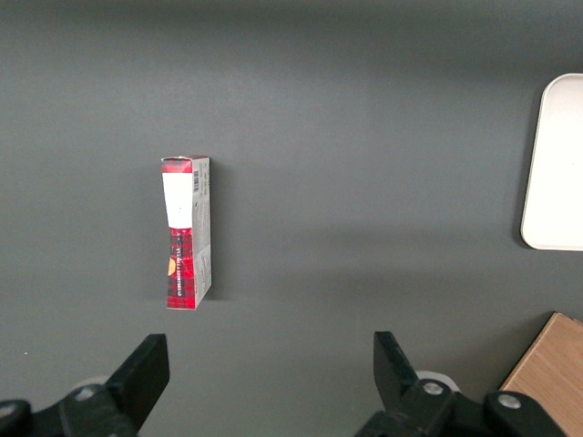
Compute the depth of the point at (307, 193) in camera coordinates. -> 53.9 centimetres
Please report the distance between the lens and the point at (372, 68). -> 50.4 centimetres
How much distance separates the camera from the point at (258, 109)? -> 51.4 centimetres
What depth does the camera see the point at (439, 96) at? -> 51.2 centimetres
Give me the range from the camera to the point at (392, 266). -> 56.2 centimetres
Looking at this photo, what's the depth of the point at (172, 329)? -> 58.5 centimetres
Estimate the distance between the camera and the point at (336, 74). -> 50.5 centimetres
